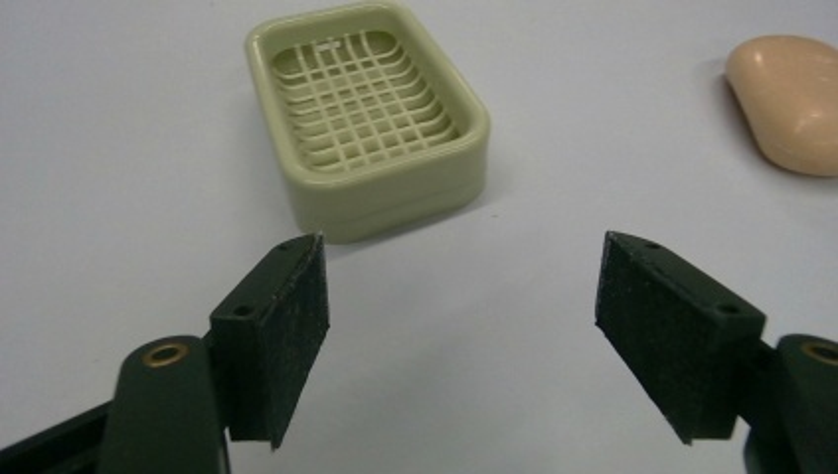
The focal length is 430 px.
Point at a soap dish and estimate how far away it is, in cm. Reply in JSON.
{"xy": [376, 117], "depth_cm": 19.8}
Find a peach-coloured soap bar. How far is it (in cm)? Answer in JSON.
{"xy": [781, 66], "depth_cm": 20.7}
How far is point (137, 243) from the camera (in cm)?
17.3
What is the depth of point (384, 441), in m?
0.131
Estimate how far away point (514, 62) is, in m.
0.246
